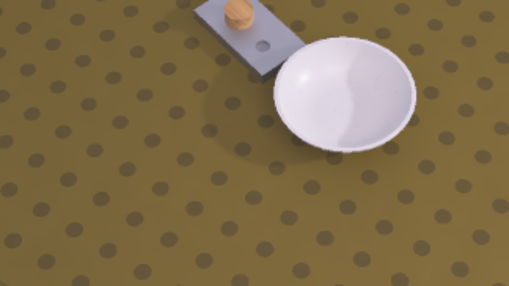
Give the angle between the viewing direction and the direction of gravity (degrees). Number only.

34

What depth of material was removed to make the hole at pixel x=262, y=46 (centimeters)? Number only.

0.5

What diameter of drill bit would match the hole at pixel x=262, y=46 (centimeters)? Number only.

1.2

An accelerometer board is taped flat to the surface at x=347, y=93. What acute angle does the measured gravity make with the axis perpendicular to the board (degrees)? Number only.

0

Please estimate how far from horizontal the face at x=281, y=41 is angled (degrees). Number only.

0

